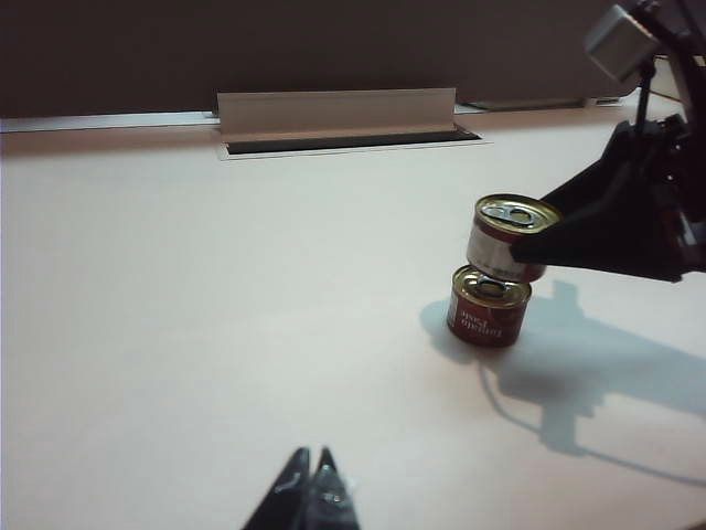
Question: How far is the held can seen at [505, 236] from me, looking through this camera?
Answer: The held can seen at [505, 236] sits about 30.6 cm away.

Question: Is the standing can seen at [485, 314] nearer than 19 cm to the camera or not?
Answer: No.

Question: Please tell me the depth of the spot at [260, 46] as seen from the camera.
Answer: Close to 69.7 cm.

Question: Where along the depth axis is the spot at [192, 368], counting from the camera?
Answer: It's 31.9 cm away.

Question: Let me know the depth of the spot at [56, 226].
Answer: Roughly 46.4 cm from the viewpoint.

